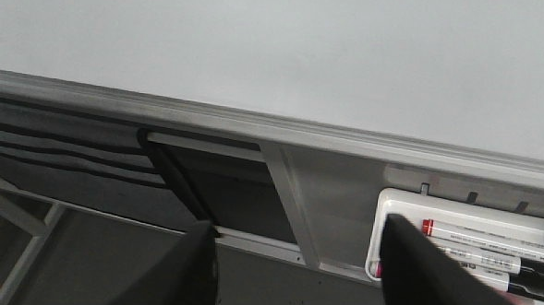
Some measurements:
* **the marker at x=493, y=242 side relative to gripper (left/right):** right
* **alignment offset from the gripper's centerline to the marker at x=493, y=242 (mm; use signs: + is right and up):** (168, -158)
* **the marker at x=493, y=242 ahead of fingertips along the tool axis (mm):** 228
